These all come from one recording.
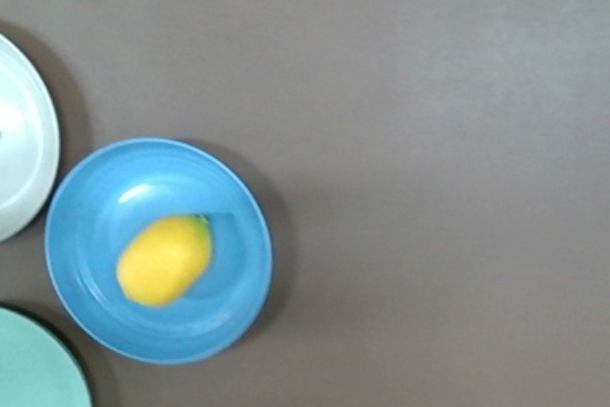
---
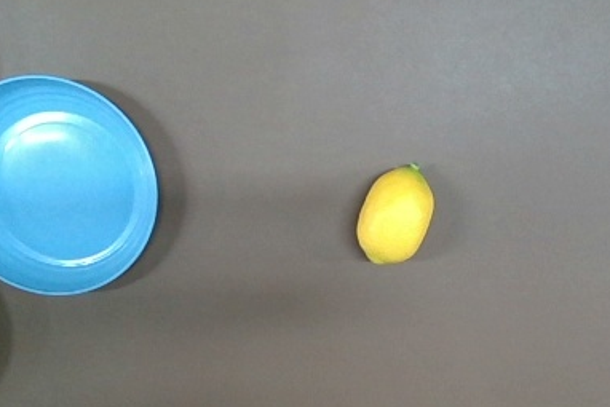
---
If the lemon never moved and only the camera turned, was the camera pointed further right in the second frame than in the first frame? no
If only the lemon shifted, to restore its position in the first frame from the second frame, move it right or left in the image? left
